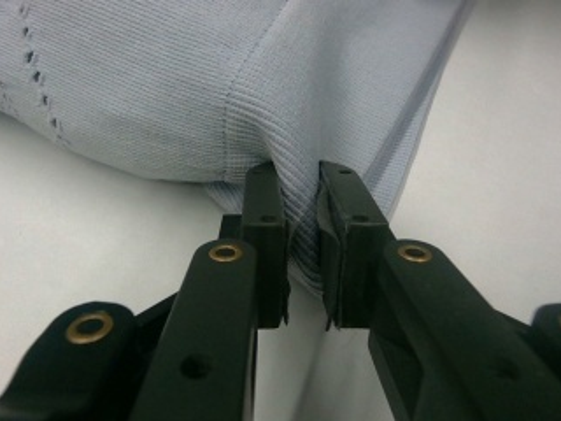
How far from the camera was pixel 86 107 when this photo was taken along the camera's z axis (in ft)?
0.365

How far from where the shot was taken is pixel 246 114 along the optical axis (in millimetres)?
91

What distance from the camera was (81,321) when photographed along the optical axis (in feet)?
0.199

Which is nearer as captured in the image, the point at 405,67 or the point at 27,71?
the point at 27,71

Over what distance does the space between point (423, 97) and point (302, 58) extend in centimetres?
6.1

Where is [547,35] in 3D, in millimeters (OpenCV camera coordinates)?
(109, -71, 157)

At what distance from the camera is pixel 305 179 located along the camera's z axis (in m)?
0.095

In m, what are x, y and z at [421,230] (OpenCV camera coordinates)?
(0.044, 0.006, 0.118)

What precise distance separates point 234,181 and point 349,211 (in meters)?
0.039

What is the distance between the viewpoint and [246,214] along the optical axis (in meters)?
0.080

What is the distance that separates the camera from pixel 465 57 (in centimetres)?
15.3

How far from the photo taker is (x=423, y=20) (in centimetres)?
15.6

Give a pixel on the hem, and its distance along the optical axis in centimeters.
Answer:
[298, 211], 9.4 centimeters

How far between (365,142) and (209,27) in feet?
0.188

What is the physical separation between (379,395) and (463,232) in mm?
55

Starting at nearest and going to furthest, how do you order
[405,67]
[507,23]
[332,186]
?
[332,186]
[405,67]
[507,23]

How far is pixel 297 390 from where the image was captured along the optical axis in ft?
0.324

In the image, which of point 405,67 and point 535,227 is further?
point 405,67
